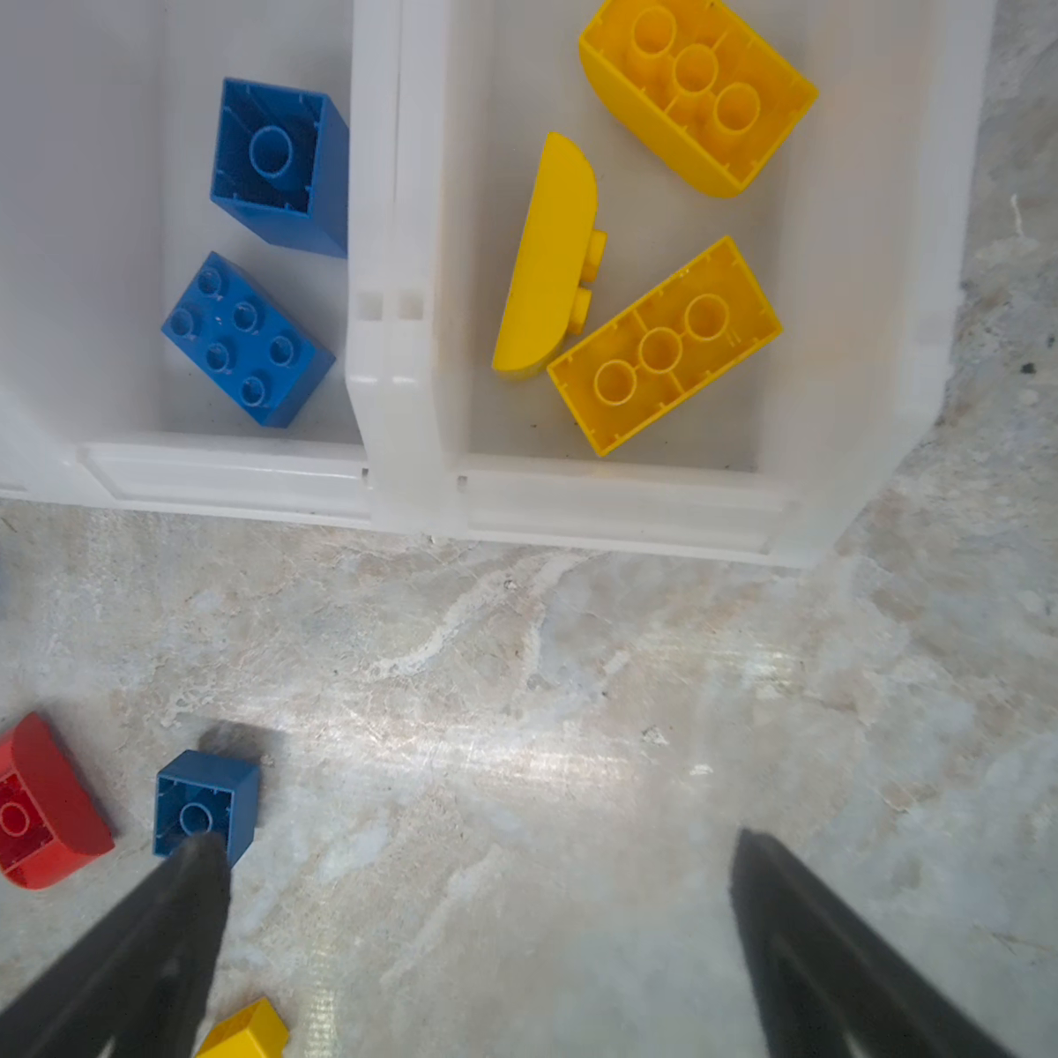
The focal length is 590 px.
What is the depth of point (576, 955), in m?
0.235
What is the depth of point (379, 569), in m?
0.228
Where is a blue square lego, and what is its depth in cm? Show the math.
Pixel: (234, 332)
Opposite edges: (212, 379), (277, 308)
Span in pixels = √((277 - 212)² + (379 - 308)²) = 96 px
Actual span ≈ 3.1 cm
Distance from the camera = focal length · actual span / span in pixels = 590 · 3.1 / 96 = 19.1 cm
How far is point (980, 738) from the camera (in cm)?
20.7
